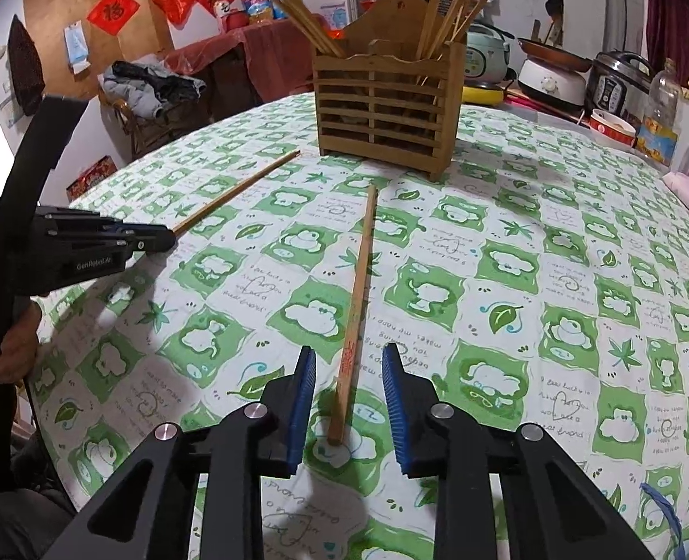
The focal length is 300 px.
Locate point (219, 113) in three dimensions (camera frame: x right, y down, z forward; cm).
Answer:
(-104.4, -137.4, 205.1)

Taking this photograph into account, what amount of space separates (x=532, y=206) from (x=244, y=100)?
2.638m

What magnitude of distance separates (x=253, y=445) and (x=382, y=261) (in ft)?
0.478

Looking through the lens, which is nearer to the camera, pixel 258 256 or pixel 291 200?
pixel 258 256

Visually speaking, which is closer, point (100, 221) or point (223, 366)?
point (223, 366)

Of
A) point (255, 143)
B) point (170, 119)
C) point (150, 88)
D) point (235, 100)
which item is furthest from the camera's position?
point (235, 100)

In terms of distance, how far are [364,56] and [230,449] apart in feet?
0.990

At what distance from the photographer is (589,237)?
0.199 m

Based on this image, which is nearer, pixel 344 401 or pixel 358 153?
pixel 344 401

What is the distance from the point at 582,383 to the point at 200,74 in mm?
2391

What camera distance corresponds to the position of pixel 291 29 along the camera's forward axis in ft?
4.649

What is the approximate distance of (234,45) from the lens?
1.218m

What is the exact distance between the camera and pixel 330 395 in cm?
13.1

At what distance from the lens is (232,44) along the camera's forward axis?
1.214 meters

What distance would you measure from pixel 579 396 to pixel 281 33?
2.101 meters

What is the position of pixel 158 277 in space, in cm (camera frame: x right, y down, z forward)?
(-13.9, -0.2, 19.3)

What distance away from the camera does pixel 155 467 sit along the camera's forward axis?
0.167 ft

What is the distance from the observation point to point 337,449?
112 millimetres

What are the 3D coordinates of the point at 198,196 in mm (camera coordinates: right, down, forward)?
(-151, -86, 275)

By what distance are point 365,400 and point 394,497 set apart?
0.155ft

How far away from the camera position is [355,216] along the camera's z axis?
0.231 meters

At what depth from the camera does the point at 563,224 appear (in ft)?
0.701

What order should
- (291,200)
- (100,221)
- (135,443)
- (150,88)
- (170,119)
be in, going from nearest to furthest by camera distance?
(135,443)
(100,221)
(291,200)
(150,88)
(170,119)
